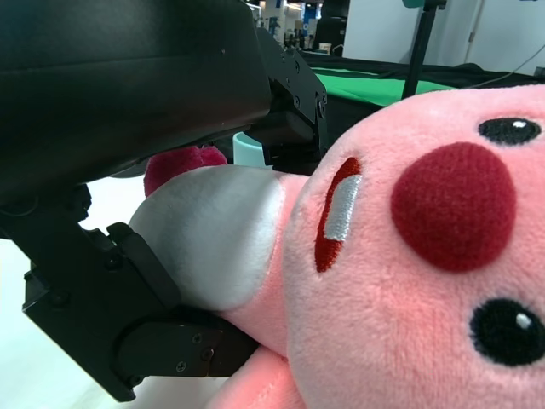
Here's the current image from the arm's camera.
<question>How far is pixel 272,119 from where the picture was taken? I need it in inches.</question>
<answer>4.6</answer>
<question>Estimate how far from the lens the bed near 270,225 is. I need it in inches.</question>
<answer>bed not found</answer>
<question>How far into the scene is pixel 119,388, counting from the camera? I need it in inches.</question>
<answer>3.3</answer>
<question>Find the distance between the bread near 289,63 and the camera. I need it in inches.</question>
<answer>can't see any bread</answer>
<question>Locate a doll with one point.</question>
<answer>409,280</answer>
